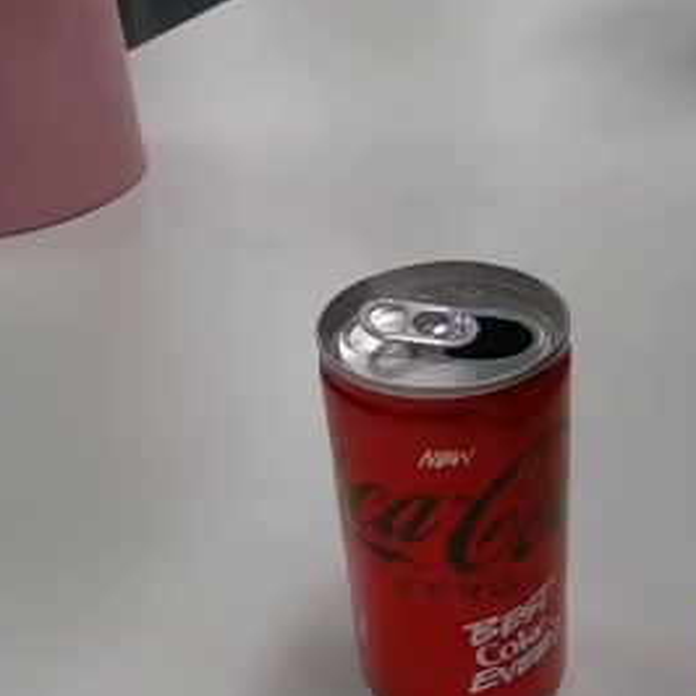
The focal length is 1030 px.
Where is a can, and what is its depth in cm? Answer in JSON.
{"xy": [456, 503], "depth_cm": 20.6}
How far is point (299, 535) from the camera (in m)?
0.315
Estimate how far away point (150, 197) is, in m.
0.561
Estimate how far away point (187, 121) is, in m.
0.665
